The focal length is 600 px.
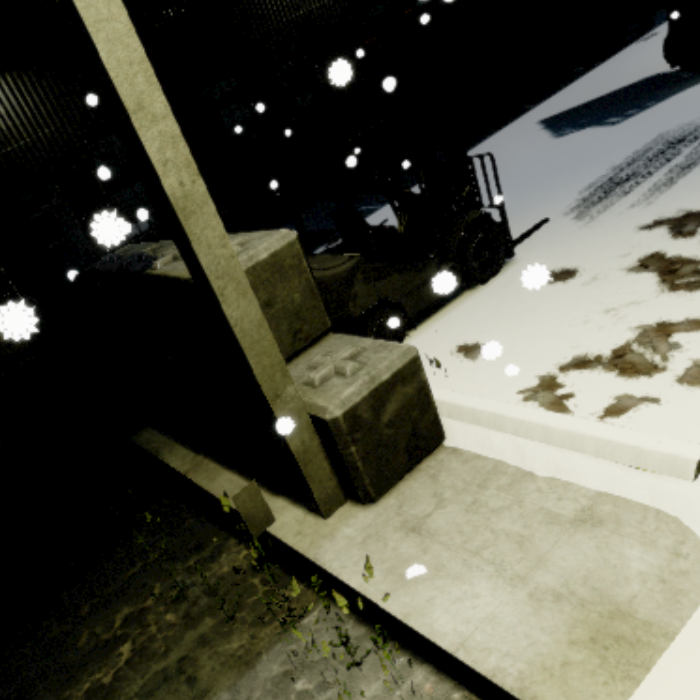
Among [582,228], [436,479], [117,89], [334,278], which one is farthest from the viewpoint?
[582,228]

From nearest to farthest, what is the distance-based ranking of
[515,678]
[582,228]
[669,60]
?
[515,678]
[582,228]
[669,60]

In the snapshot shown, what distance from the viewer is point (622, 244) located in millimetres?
7123

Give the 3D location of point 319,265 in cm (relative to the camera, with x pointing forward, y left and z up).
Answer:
(646, 35, 84)

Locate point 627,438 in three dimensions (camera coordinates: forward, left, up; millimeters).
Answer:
(4150, -1777, -607)

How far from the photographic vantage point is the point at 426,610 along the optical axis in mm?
3697

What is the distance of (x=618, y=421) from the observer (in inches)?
180

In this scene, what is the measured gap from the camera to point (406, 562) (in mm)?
4113

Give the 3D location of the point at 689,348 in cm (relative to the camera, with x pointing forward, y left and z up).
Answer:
(508, -257, -4)

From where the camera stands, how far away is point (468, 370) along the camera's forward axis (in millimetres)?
5874

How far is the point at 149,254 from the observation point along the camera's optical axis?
6614 mm

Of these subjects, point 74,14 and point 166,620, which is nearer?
point 74,14

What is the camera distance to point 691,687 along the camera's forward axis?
8.60 feet

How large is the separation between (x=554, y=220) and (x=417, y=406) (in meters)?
4.63

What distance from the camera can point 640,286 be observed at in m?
6.19

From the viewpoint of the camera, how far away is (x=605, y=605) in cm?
340

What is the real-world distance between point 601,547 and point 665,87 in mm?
10914

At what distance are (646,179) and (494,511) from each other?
5995 mm

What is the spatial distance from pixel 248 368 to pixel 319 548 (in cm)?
151

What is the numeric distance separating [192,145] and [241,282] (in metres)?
13.5

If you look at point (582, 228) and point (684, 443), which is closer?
point (684, 443)

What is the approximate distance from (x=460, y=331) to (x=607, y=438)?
258cm

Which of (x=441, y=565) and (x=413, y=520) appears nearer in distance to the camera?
(x=441, y=565)
